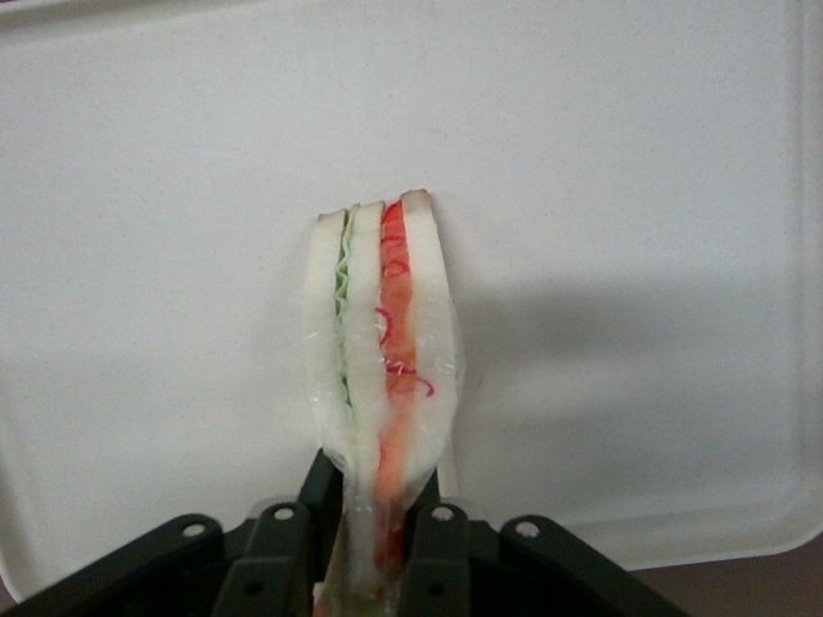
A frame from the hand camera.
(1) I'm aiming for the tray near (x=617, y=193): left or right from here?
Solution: Right.
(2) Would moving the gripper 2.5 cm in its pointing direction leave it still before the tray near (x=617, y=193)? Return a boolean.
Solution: True
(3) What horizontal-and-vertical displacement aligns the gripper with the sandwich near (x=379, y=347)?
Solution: Right 0.2 cm, then up 4.4 cm.
